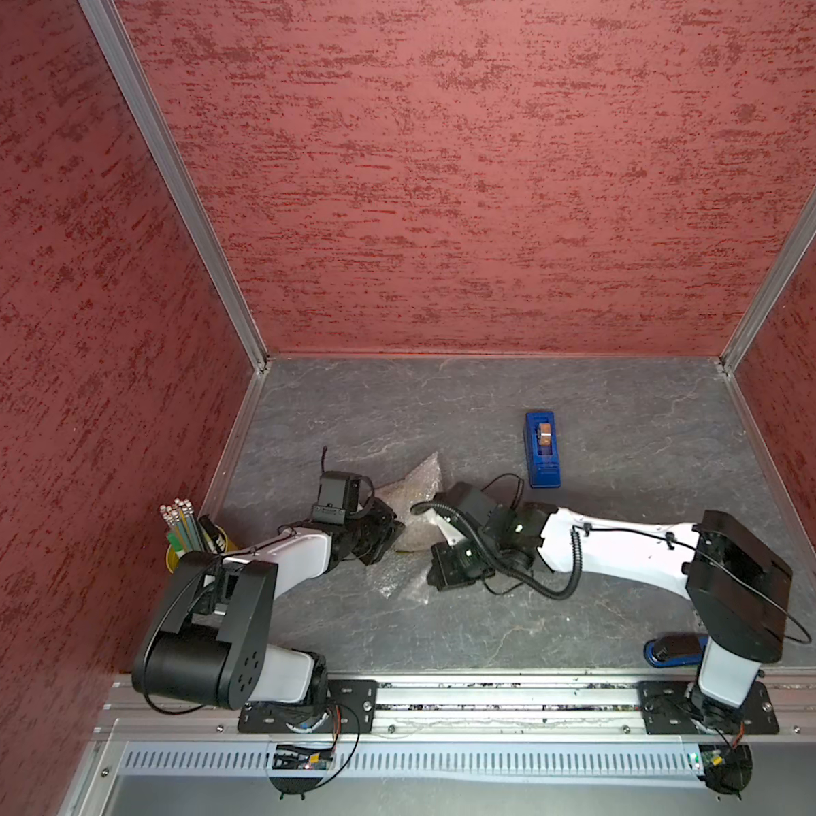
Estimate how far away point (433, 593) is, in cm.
87.1
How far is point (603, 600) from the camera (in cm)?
86.5
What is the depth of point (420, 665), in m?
0.795
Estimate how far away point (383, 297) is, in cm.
112.9
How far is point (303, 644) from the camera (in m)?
0.814
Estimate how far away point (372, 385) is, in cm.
118.5
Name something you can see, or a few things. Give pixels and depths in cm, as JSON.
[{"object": "blue black small device", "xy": [672, 648], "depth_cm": 76.7}, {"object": "aluminium mounting rail", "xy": [408, 708], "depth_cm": 76.7}]
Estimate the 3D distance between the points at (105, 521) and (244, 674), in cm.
47.4
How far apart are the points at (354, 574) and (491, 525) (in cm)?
36.8
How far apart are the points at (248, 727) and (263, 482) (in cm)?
43.8
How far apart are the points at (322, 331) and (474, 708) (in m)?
0.874
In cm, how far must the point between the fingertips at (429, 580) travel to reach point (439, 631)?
9.8
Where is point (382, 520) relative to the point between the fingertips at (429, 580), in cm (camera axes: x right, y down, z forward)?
-8.2, -9.1, 3.2
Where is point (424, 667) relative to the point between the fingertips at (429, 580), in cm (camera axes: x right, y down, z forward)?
-0.7, 13.6, -1.2
